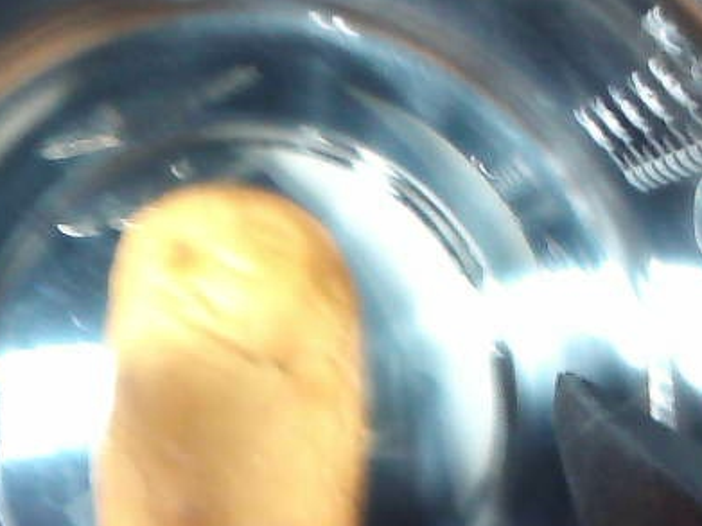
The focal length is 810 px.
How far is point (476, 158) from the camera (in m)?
0.189
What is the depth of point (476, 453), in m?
0.202
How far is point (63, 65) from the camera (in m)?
0.183
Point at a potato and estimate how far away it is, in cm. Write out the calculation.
Pixel: (234, 453)
Edges: (114, 412), (365, 412)
Size in the image = 365 - 114 = 251 px
Real size ≈ 4.5 cm
Depth = focal length · real size / size in the image = 810 · 4.5 / 251 = 14.5 cm
